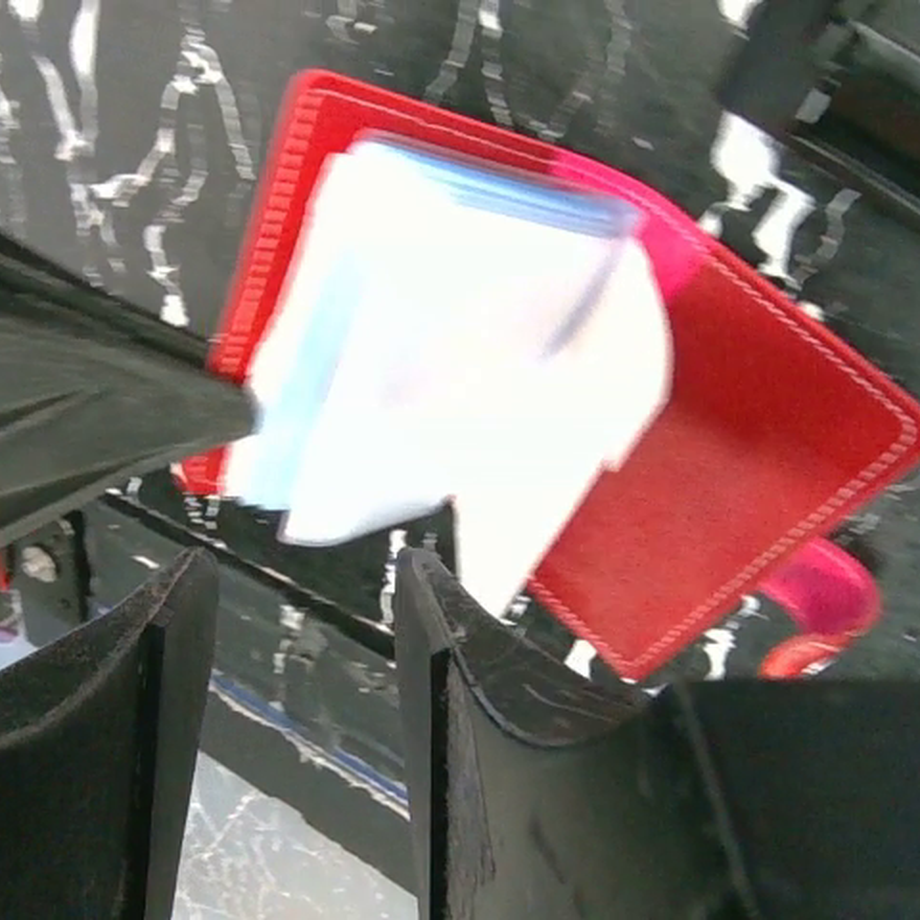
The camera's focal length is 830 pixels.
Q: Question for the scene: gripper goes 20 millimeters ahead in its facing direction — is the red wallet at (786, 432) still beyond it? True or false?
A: true
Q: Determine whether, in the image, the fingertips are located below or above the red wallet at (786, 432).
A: The fingertips appear below the red wallet at (786, 432) in the image.
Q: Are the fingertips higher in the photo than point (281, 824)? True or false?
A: True.
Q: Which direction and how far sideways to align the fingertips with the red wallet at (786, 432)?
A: Laterally, the red wallet at (786, 432) lies away from the gripper tips by 106 millimeters to the right.
